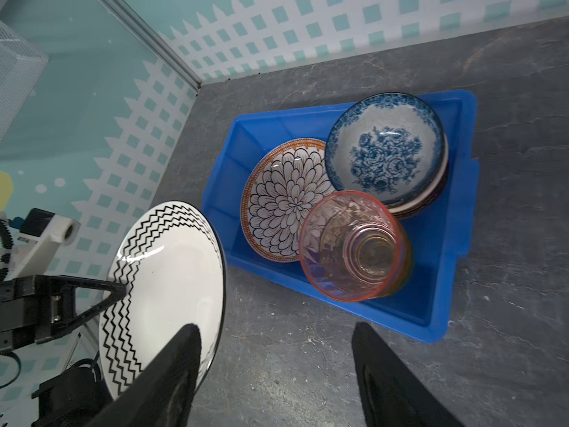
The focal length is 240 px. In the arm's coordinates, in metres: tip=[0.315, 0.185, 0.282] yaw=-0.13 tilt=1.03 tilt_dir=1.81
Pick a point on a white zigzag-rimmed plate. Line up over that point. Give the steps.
White zigzag-rimmed plate: pixel (169, 261)
Where the gripper would land: (382, 332)
Offset right in the picture ≈ -0.216 m
Offset up in the picture ≈ 0.078 m
Picture right, in the arm's axes = (cos(yaw), sin(yaw)) = (cos(-0.13), sin(-0.13)) = (0.992, -0.130)
Picture up, in the arm's axes = (-sin(yaw), cos(yaw)) = (0.130, 0.992)
Move = offset right · picture right + offset up · picture up = -0.216 · (0.992, -0.130) + 0.078 · (0.130, 0.992) = (-0.204, 0.105) m
Target = tip + move = (0.315, 0.185) + (-0.204, 0.105) = (0.111, 0.290) m
Distance to move = √((-0.204)² + 0.105²) = 0.229 m
Lined up already (within 0.02 m)? 0.229 ≥ 0.02, so no
